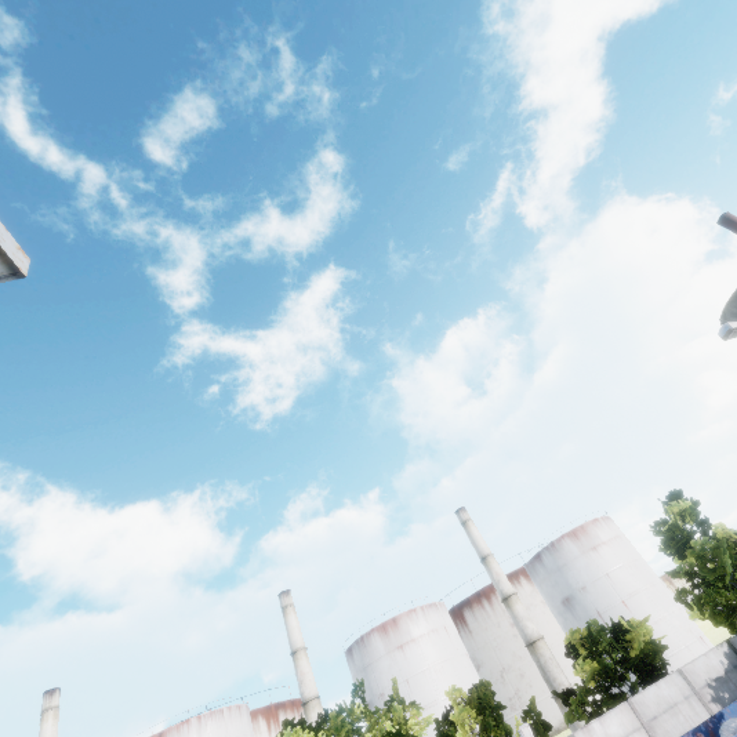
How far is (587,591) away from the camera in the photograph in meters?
49.7

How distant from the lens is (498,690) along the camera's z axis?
76088mm

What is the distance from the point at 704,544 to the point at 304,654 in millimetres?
42449

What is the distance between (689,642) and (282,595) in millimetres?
44215

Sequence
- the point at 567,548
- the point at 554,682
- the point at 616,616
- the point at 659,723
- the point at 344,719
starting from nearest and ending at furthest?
the point at 659,723
the point at 344,719
the point at 554,682
the point at 616,616
the point at 567,548

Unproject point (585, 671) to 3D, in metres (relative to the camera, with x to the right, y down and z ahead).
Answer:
(11.95, 16.56, 23.99)

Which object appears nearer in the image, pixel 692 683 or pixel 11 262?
pixel 11 262

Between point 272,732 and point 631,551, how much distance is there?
6978 cm

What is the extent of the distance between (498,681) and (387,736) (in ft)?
227

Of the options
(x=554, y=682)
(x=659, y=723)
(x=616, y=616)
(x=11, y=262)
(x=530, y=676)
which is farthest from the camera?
(x=530, y=676)

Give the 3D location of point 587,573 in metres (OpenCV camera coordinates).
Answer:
(25.33, 23.60, 50.38)

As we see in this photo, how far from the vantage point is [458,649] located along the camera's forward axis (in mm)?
48816

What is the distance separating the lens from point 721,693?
19280 mm

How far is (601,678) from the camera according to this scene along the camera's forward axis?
22633 millimetres

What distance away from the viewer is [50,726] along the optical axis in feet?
150

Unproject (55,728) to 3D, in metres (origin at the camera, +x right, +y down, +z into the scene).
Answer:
(-31.41, 36.30, 46.05)

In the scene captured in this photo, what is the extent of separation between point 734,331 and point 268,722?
97643 millimetres

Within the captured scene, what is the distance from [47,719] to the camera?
46.1 m

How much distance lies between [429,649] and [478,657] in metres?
42.0

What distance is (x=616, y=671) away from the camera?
2250 centimetres

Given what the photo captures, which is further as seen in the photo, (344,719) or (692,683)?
(344,719)

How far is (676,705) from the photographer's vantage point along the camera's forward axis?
62.9 ft

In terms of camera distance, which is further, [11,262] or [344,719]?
[344,719]
